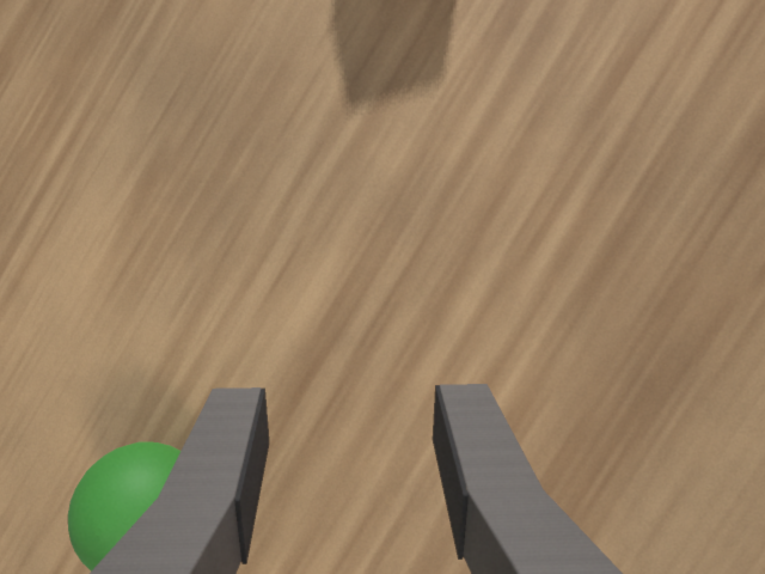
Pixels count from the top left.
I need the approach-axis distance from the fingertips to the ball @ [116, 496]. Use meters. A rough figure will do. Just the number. 0.04
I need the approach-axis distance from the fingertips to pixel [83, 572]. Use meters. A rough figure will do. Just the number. 0.06
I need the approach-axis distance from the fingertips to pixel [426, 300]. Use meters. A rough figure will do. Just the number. 0.08
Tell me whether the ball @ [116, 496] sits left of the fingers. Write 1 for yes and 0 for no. 1
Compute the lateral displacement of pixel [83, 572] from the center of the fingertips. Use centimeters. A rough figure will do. 10 to the left
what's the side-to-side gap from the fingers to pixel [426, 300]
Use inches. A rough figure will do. 1 to the right
